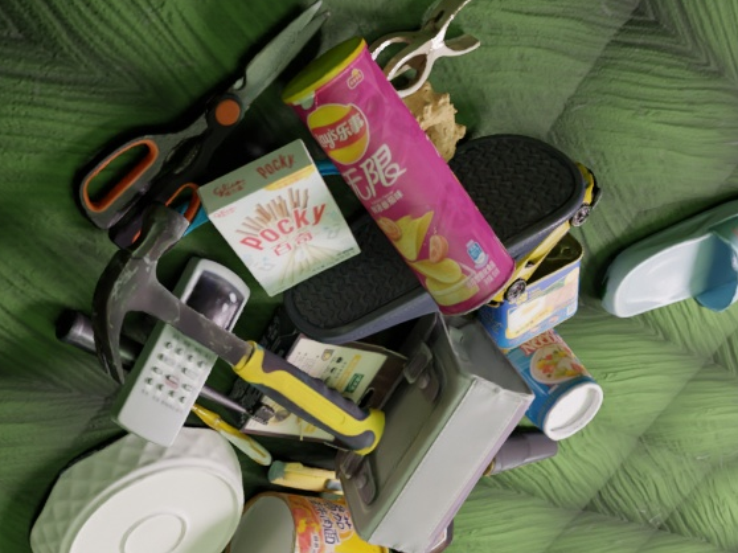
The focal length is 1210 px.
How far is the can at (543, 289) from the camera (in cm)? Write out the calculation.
Opposite edges: (486, 332), (583, 249)
Real size across the view ~ 12.1 cm
Size in pixels = sqrt((583 - 486)**2 + (332 - 249)**2) = 128 px
Distance = focal length * real size / size in pixels = 1210 * 12.1 / 128 = 114.4 cm
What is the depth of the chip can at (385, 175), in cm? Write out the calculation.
Opposite edges: (317, 59), (483, 303)
Real size across the view ~ 21.9 cm
Size in pixels = sqrt((483 - 317)**2 + (303 - 59)**2) = 295 px
Distance = focal length * real size / size in pixels = 1210 * 21.9 / 295 = 89.8 cm
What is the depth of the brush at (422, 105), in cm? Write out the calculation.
Opposite edges: (192, 231), (446, 94)
Real size across the view ~ 22.4 cm
Size in pixels = sqrt((446 - 192)**2 + (231 - 94)**2) = 289 px
Distance = focal length * real size / size in pixels = 1210 * 22.4 / 289 = 93.8 cm
